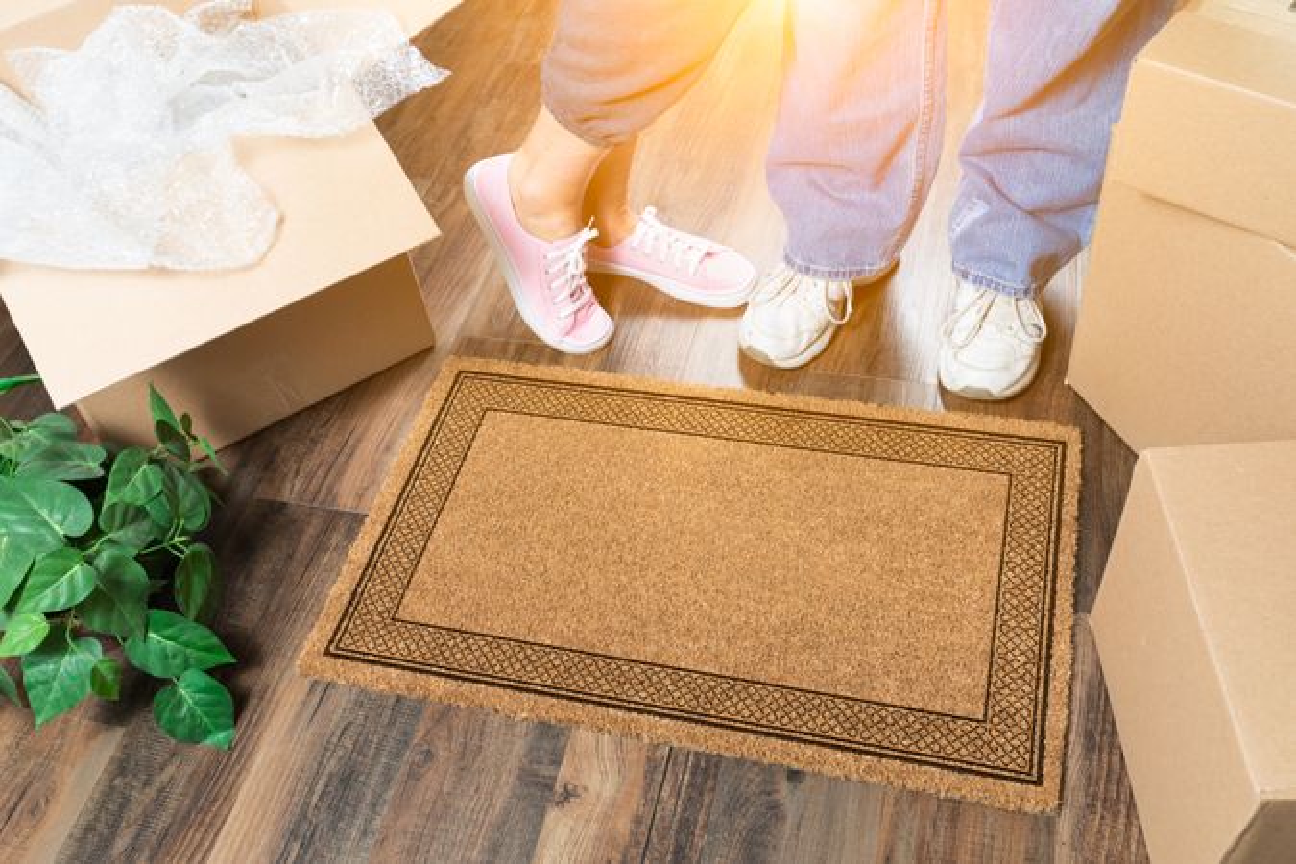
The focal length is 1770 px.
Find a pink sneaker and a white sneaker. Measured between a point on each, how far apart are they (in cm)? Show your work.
Pink sneaker: pixel (538, 265), depth ≈ 198.1 cm
White sneaker: pixel (793, 317), depth ≈ 192.4 cm
Gap in the image plane ≈ 28.8 cm
Depth gap = 198.1 - 192.4 = 5.7 cm
Straight-line distance = √(gap in the image plane² + depth gap²) = √(28.8² + 5.7²) = 29.4 cm
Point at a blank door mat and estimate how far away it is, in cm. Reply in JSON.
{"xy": [728, 575], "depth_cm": 176.5}
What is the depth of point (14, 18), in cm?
178.1
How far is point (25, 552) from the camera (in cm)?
162.5
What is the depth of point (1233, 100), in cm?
151.7
